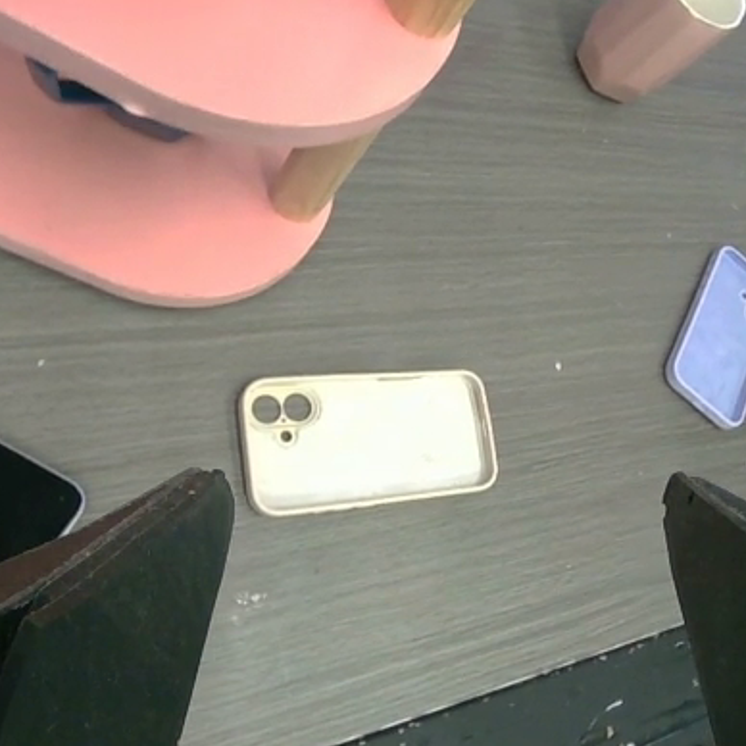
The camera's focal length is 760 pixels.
Query: Would you need to slide right to line up with the white-edged phone at pixel 381,437? Return a boolean.
Result: false
Query: How far must the end effector move forward until its tips are level with the white-edged phone at pixel 381,437?
Result: Approx. 18.1 cm.
